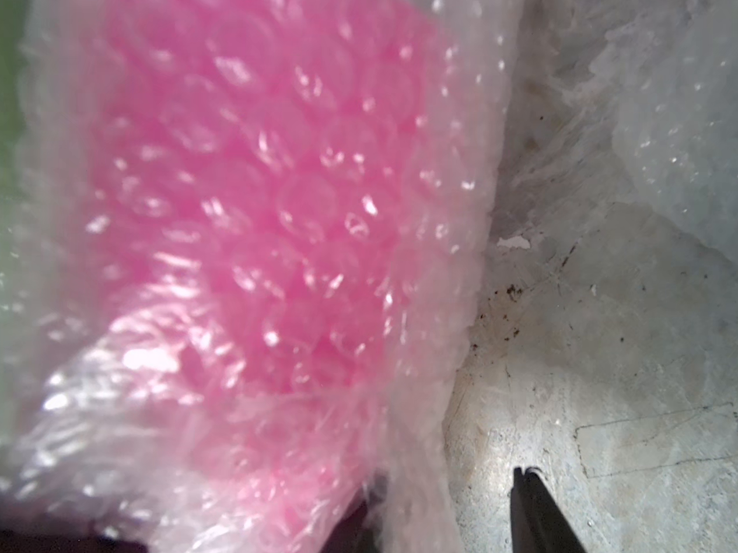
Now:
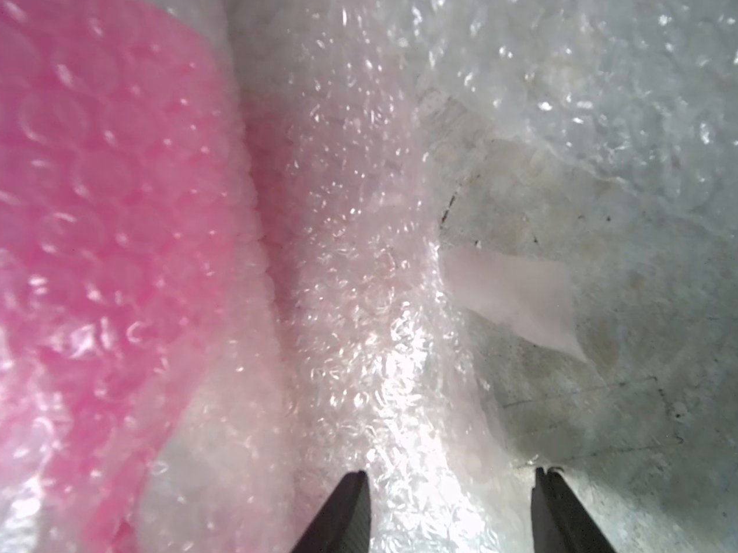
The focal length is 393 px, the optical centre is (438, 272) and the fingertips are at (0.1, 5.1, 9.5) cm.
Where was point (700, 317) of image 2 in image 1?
out of view
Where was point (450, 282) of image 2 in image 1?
[565, 317]
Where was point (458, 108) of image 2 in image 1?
[585, 171]
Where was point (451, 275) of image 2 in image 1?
[566, 312]
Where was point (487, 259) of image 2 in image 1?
[599, 301]
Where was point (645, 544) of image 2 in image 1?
[712, 534]
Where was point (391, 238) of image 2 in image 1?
[515, 275]
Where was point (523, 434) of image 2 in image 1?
[618, 447]
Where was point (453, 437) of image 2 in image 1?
[560, 447]
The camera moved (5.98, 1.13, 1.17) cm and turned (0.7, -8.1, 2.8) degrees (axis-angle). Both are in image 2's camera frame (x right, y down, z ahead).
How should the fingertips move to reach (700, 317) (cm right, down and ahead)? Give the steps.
In image 1: out of view, so can't triangulate
Estimated depth: about 9.9 cm
Right of the camera = (x - centre x) * depth / focal length = (700 - 438) * 9.9 / 393 = 6.6 cm
Down from the camera = (y - centre y) * depth / focal length = (317 - 272) * 9.9 / 393 = 1.1 cm
From the fingertips = (right, down, depth) - fingertips = (6.6, 1.1, 9.9) - (0.1, 5.1, 9.5) = (6.5, -4.0, 0.4) cm
Would closing now pinch that exact spot? no
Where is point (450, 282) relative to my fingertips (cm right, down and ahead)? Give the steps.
In image 1: (565, 317)
Lens distortion: small
Corrected for the turn = (565, 317) rotated by (-0.7, 8.1, -2.8) degrees = (632, 317)
Disparity in x = 632 - 450 = 182 px
Pixels from centre = 632 - 438 = 194 px
Depth = (focal length * move right - pixels from centre * move ahead) / disparity = (393 * 5.98 - 194 * 1.17) / 182 = (2350.14 - 226.98) / 182 = 2123.16 / 182 = 11.7 cm
Right of the camera = (x - centre x) * depth / focal length = (450 - 438) * 11.7 / 393 = 0.4 cm
Down from the camera = (y - centre y) * depth / focal length = (282 - 272) * 11.7 / 393 = 0.3 cm
From the fingertips = (right, down, depth) - fingertips = (0.4, 0.3, 11.7) - (0.1, 5.1, 9.5) = (0.3, -4.8, 2.2) cm
Would closing now pinch that exact spot? no
